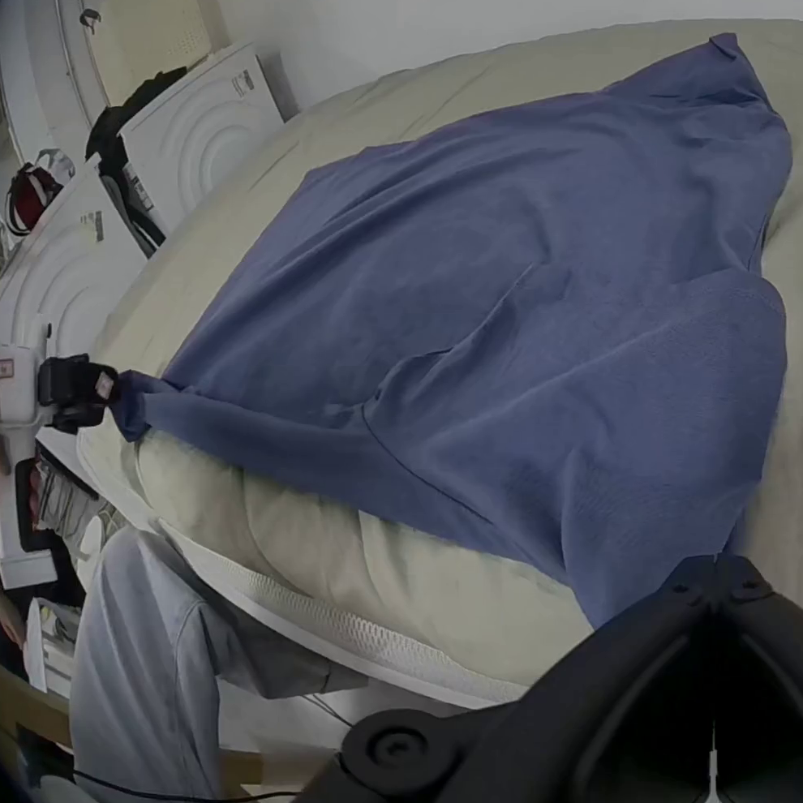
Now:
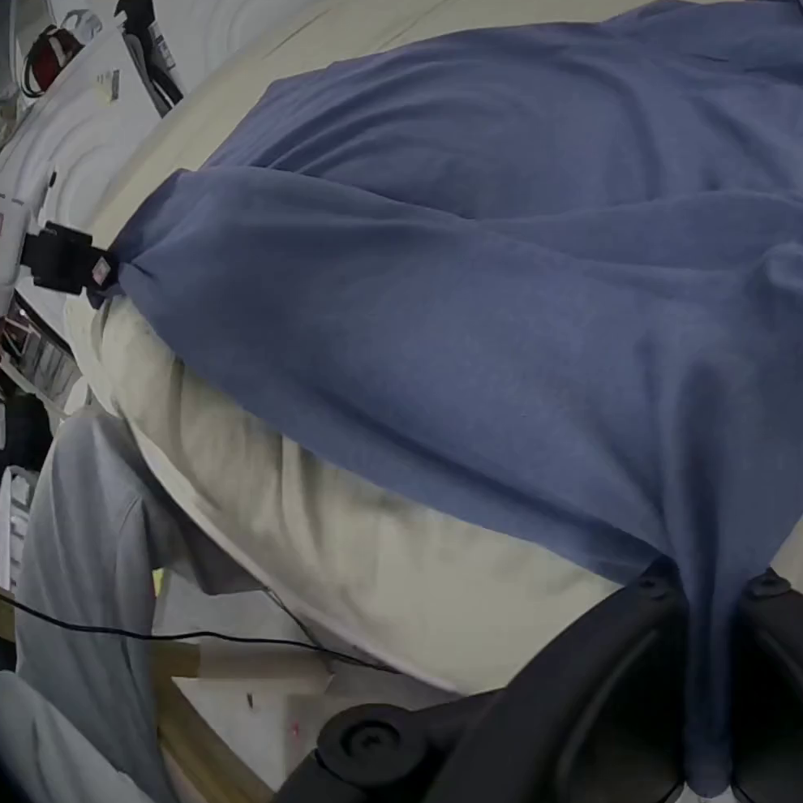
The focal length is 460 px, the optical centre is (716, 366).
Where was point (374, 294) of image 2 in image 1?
[414, 379]
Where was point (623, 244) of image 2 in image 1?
[609, 310]
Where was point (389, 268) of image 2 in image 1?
[423, 358]
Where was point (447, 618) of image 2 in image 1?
[516, 621]
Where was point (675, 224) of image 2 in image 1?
[647, 287]
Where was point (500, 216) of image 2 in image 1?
[506, 305]
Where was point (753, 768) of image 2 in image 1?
on the gripper
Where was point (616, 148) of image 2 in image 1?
[588, 237]
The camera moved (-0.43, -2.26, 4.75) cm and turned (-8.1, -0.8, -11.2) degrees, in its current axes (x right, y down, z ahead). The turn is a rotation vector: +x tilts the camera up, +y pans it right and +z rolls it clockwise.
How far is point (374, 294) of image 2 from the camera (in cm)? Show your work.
Same point in image 1: (414, 379)
Lens distortion: too large to triangulate
Estimated depth ~ 16.5 cm
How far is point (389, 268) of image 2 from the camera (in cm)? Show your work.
Same point in image 1: (423, 358)
Lens distortion: too large to triangulate
Estimated depth ~ 17.1 cm
